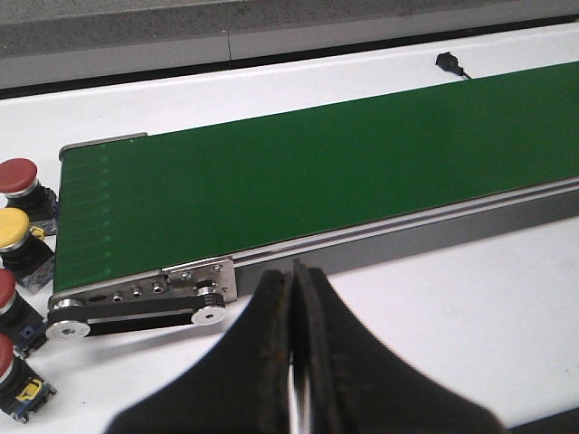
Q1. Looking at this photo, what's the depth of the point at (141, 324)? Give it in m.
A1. 0.333 metres.

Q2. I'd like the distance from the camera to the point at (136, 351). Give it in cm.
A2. 36.0 centimetres.

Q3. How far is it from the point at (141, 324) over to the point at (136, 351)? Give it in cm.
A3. 4.2 centimetres.

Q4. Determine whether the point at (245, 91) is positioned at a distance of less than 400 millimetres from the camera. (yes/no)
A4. No.

